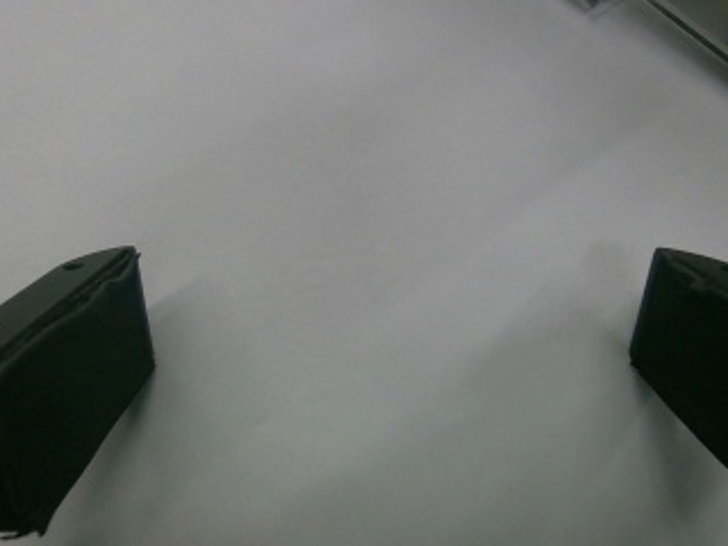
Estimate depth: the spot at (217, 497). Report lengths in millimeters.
91 millimeters.
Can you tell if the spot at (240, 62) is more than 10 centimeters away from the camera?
Yep.
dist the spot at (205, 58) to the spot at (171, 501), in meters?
0.108 meters.
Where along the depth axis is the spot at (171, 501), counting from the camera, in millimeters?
91 millimeters.
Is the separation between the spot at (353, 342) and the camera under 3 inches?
Nope.
